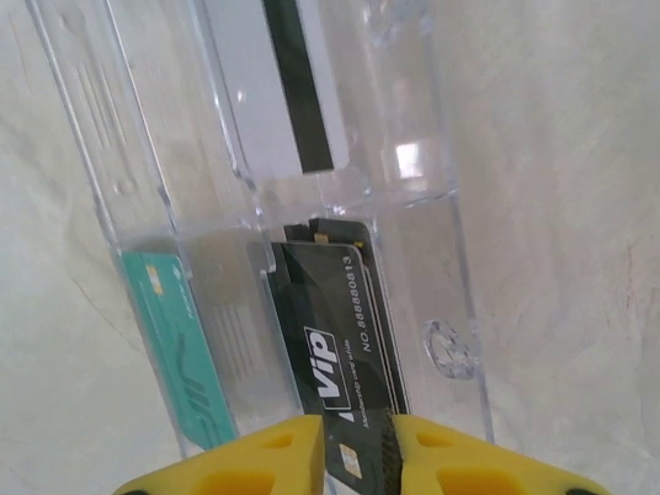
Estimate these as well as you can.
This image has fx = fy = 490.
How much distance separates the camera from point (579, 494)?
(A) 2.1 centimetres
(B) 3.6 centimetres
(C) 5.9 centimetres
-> (C) 5.9 centimetres
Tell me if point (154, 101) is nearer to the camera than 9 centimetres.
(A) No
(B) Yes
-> (A) No
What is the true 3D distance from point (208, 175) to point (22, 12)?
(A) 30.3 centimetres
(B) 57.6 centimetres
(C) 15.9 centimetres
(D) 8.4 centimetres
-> (D) 8.4 centimetres
